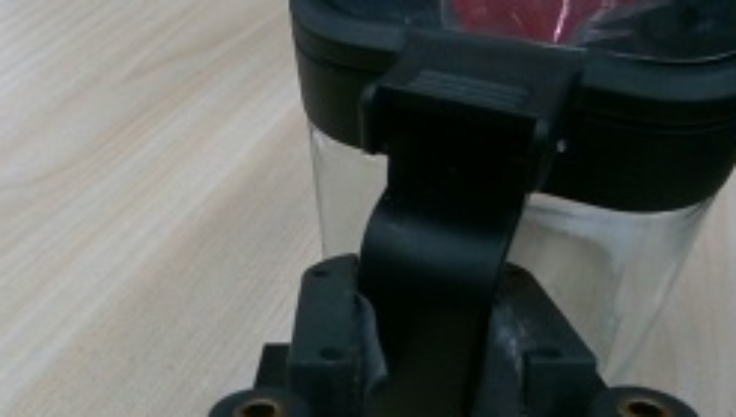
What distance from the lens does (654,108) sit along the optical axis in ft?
0.250

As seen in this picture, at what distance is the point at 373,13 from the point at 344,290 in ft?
0.130

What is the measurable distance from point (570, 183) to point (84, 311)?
138mm

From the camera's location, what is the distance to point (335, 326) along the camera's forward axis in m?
0.077

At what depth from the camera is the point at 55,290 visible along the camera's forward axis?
178mm

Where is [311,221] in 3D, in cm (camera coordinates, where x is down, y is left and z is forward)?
(0.4, 1.7, 19.6)

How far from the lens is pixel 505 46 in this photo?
8.2 centimetres

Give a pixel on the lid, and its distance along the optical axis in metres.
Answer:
[683,96], 0.075 metres

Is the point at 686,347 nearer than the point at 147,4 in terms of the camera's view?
Yes

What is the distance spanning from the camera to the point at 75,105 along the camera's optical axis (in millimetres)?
245

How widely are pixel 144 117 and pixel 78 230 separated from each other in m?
0.059

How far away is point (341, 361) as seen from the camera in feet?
0.230

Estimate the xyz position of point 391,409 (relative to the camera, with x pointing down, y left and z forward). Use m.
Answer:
(0.028, -0.003, 0.088)

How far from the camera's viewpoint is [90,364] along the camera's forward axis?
15.9 cm

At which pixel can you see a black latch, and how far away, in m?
[445,293], 0.074 m

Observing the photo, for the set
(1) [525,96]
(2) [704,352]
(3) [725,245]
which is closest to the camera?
(1) [525,96]

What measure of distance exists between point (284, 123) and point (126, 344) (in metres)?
0.101

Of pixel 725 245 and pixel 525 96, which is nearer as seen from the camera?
pixel 525 96

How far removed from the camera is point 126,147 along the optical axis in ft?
0.741
